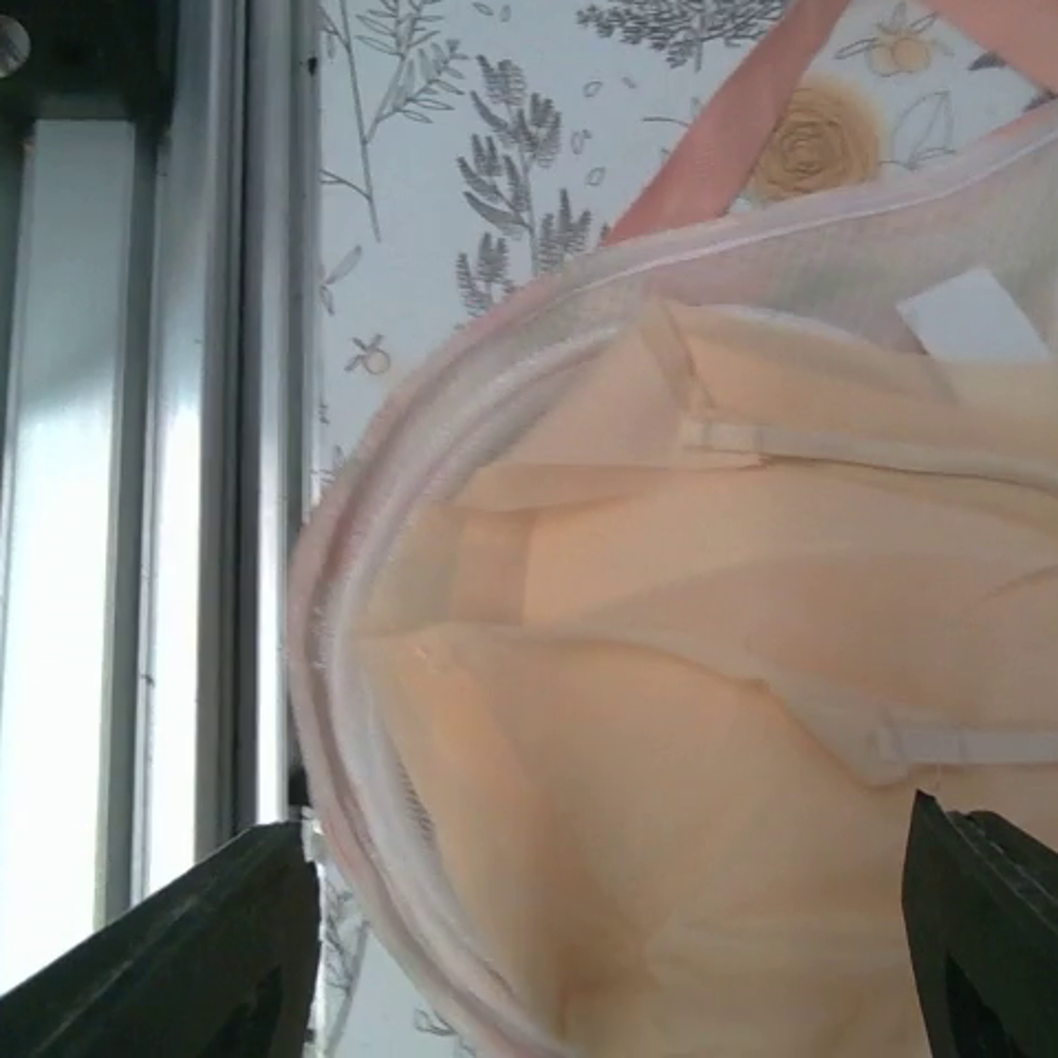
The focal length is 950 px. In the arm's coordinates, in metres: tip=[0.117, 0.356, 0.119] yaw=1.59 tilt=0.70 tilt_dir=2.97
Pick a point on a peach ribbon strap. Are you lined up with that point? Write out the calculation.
Peach ribbon strap: pixel (1052, 60)
Where the gripper would land if it went straight down: (569, 830)
Offset right in the image ≈ 0.132 m
Offset up in the image ≈ 0.197 m
Image right, in the arm's axes = (cos(yaw), sin(yaw)) = (cos(1.59), sin(1.59)) = (-0.019, 1.000)
Image up, in the arm's axes = (-sin(yaw), cos(yaw)) = (-1.000, -0.019)
Move = offset right × image right + offset up × image up = 0.132 × (-0.019, 1.000) + 0.197 × (-1.000, -0.019) = (-0.200, 0.128) m
Goal = tip + move = (0.117, 0.356) + (-0.200, 0.128) = (-0.083, 0.484) m
Distance to move = √((-0.200)² + 0.128²) = 0.237 m
Lined up (within 0.02 m)? 0.237 ≥ 0.02, so no
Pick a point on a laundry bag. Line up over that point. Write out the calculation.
Laundry bag: pixel (975, 483)
Where the gripper would land if it went straight down: (569, 830)
Offset right in the image ≈ 0.079 m
Offset up in the image ≈ 0.065 m
Image right, in the arm's axes = (cos(yaw), sin(yaw)) = (cos(1.59), sin(1.59)) = (-0.019, 1.000)
Image up, in the arm's axes = (-sin(yaw), cos(yaw)) = (-1.000, -0.019)
Move = offset right × image right + offset up × image up = 0.079 × (-0.019, 1.000) + 0.065 × (-1.000, -0.019) = (-0.067, 0.078) m
Goal = tip + move = (0.117, 0.356) + (-0.067, 0.078) = (0.050, 0.434) m
Distance to move = √((-0.067)² + 0.078²) = 0.103 m
Lined up to begin with (within 0.02 m)? 0.103 ≥ 0.02, so no
